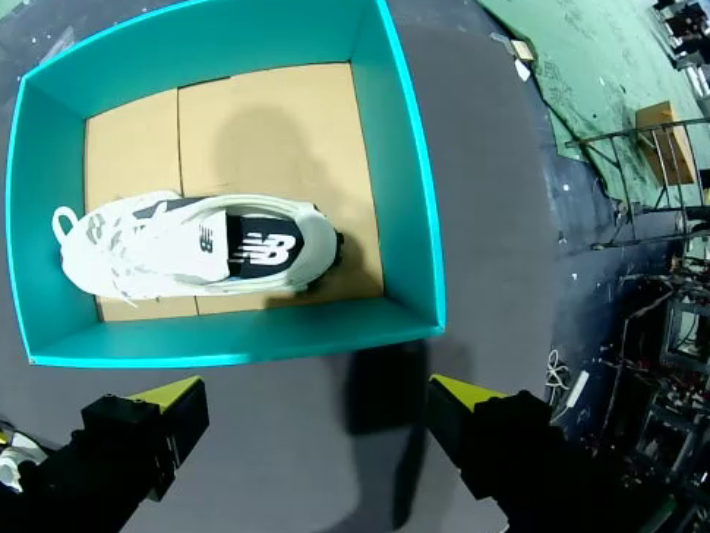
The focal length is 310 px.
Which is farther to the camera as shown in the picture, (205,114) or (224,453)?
(224,453)

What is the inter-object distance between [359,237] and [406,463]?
32.4 cm

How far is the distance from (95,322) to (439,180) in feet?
1.503

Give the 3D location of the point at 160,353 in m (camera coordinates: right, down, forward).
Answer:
(-0.143, 0.065, 0.191)

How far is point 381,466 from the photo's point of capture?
37.2 centimetres

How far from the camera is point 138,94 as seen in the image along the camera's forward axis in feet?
0.859

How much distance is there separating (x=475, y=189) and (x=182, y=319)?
38.0 cm

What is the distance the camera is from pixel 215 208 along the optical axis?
0.733 feet

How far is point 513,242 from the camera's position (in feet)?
1.263

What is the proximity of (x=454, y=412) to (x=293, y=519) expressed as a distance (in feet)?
1.479

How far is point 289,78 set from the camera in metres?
0.309

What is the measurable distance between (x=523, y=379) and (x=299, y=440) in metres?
0.340

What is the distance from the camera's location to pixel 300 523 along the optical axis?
0.358 metres

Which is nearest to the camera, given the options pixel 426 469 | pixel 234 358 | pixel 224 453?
pixel 234 358

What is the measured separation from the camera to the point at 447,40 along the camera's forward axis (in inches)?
13.87

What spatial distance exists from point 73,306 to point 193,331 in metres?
0.166

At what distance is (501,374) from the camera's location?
0.397 m

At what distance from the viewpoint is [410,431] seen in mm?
375

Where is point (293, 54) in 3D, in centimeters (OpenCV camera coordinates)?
(-6.1, -23.8, 28.5)

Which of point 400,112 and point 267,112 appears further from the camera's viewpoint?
point 267,112

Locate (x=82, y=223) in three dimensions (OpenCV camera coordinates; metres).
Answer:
(-0.263, -0.045, 0.214)

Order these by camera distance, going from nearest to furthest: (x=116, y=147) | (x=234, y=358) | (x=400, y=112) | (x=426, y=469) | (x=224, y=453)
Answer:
(x=234, y=358), (x=400, y=112), (x=116, y=147), (x=224, y=453), (x=426, y=469)

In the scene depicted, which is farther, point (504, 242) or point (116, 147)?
point (504, 242)
